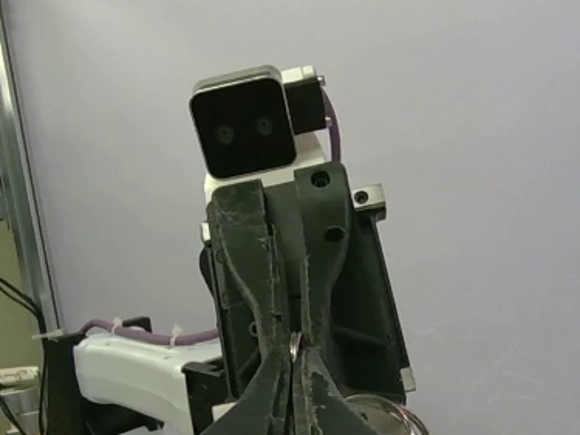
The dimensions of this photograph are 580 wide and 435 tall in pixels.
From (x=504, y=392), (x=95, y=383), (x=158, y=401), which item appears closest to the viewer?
(x=158, y=401)

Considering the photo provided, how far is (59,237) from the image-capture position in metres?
0.763

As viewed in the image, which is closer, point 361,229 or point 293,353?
point 293,353

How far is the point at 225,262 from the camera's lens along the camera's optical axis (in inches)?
9.47

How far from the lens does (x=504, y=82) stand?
728 mm

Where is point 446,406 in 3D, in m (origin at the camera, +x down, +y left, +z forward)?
(0.232, -0.193, 0.723)

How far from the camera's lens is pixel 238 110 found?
0.270 m

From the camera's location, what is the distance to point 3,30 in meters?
0.774

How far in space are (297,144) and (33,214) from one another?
564 millimetres

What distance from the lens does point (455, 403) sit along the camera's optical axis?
28.42 inches

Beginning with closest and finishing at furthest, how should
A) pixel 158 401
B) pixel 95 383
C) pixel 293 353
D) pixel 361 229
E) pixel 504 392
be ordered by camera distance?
pixel 293 353, pixel 361 229, pixel 158 401, pixel 95 383, pixel 504 392

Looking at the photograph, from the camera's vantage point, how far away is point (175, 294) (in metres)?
0.751

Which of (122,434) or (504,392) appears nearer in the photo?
(122,434)

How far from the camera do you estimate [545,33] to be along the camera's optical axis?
2.383ft

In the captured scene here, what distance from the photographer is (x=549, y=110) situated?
0.723 metres

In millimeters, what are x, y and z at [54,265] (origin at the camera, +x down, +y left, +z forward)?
(61, 296, 762)

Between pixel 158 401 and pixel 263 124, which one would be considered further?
pixel 158 401

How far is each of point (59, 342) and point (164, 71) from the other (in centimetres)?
38.0

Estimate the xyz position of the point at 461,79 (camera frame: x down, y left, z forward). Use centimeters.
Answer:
(-16.1, -20.2, 73.2)

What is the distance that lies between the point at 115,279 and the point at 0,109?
24.6cm

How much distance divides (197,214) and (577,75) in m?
0.480

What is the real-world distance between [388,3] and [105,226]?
1.425ft

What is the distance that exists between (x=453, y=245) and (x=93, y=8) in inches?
20.67
